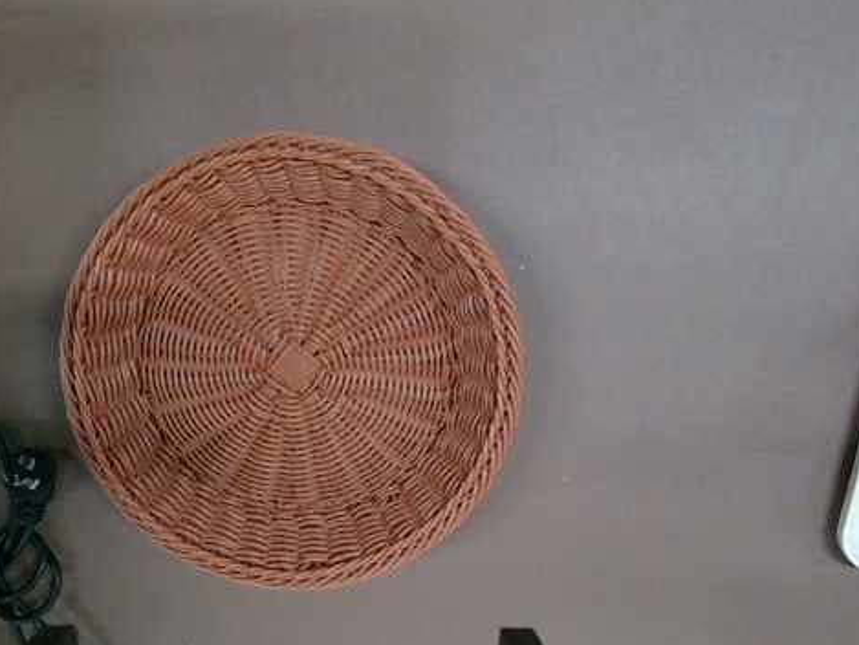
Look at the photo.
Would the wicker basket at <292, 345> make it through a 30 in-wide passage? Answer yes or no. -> yes
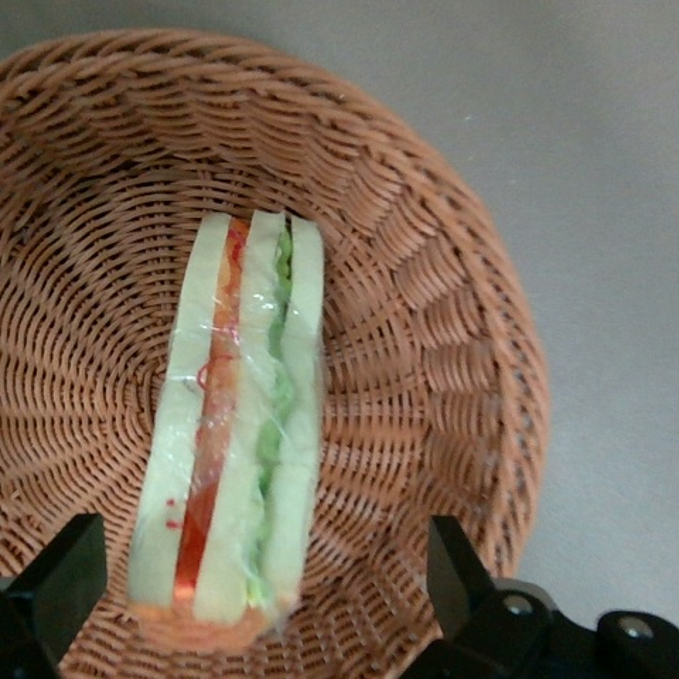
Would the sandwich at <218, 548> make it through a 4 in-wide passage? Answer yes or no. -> yes
